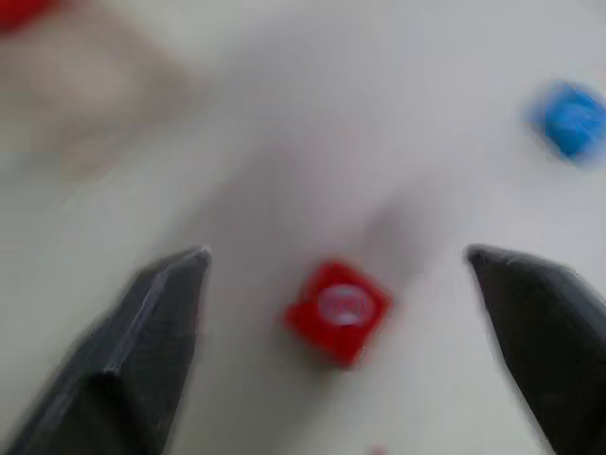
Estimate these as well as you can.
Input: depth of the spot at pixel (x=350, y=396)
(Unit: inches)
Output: 4.8 inches
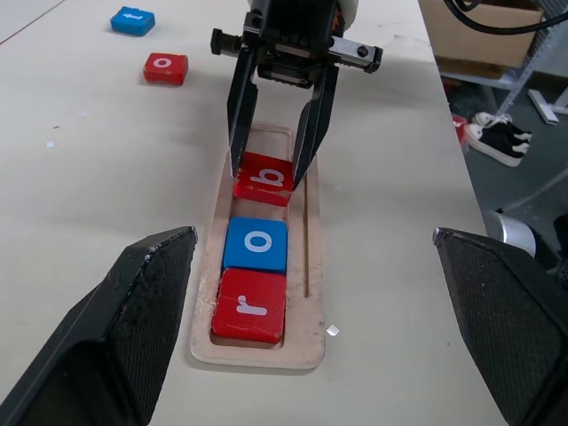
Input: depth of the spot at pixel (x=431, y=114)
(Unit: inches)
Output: 12.0 inches
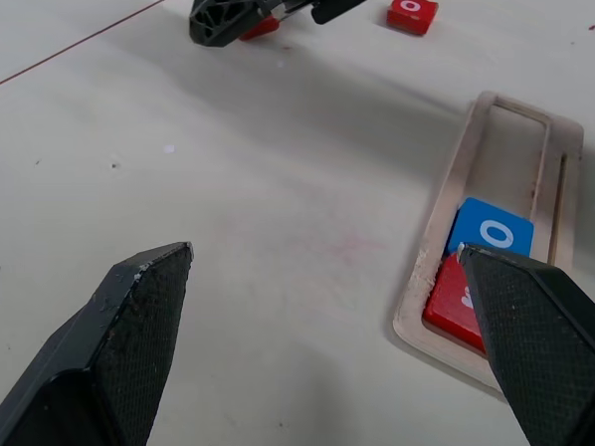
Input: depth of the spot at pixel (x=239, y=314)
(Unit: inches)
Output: 5.6 inches
